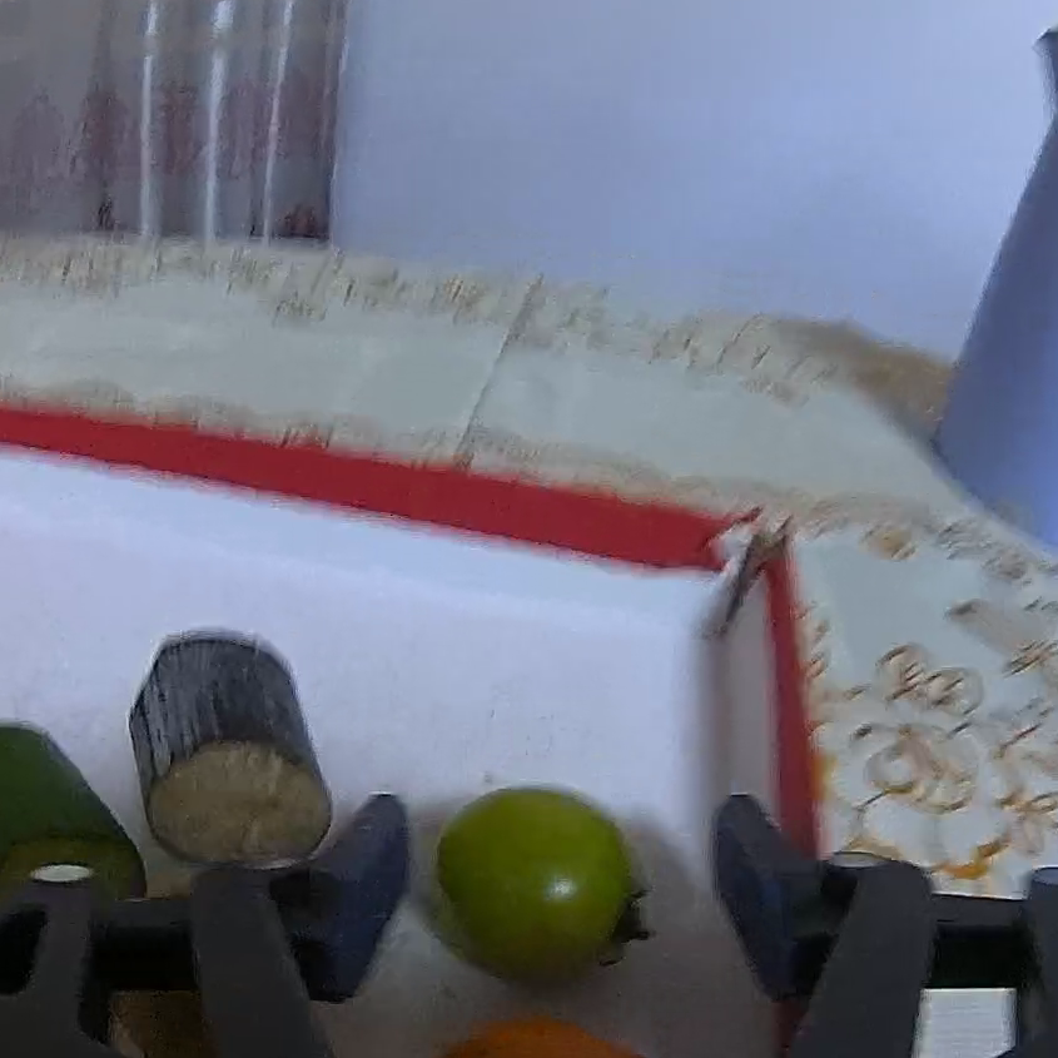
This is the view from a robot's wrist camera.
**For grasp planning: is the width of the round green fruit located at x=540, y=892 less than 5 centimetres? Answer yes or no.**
yes

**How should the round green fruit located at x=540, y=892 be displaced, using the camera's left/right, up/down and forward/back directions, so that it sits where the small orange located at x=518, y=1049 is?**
left: 0.2 centimetres, then down: 1.0 centimetres, then back: 3.9 centimetres

